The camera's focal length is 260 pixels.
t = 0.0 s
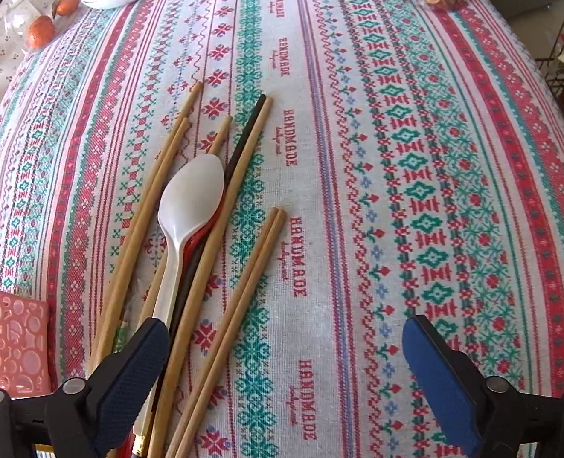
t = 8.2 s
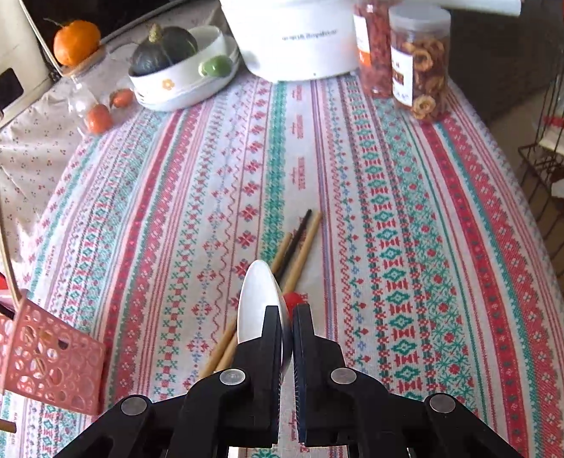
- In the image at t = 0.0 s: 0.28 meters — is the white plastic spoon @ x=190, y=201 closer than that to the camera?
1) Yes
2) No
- 1) Yes
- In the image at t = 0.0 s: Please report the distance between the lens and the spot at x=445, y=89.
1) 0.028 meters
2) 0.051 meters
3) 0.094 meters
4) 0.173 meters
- 4) 0.173 meters
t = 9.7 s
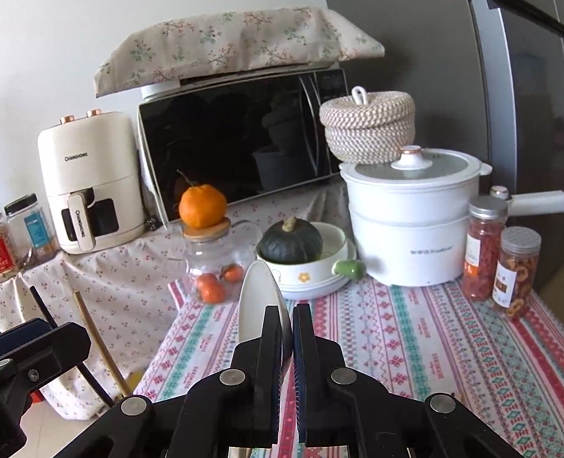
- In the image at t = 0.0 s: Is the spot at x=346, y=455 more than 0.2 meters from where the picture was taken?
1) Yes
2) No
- 2) No
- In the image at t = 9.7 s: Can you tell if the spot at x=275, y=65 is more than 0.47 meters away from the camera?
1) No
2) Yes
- 2) Yes
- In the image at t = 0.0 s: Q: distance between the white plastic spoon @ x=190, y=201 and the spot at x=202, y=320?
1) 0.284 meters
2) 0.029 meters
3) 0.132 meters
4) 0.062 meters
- 4) 0.062 meters
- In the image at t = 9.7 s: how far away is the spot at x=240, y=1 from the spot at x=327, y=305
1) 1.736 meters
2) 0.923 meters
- 2) 0.923 meters
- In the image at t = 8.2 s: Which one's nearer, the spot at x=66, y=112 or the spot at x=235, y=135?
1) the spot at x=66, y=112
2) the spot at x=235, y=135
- 2) the spot at x=235, y=135
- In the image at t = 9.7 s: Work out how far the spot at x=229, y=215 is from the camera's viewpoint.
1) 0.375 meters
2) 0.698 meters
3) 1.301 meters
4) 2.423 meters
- 2) 0.698 meters
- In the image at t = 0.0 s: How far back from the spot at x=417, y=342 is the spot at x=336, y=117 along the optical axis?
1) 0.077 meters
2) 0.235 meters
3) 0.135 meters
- 1) 0.077 meters
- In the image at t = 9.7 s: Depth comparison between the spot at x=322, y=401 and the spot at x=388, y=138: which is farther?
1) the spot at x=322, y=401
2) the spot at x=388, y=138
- 2) the spot at x=388, y=138
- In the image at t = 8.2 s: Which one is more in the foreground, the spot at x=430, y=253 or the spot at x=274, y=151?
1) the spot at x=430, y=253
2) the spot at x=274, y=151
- 1) the spot at x=430, y=253
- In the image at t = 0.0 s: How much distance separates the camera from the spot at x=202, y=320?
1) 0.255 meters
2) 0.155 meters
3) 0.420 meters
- 2) 0.155 meters
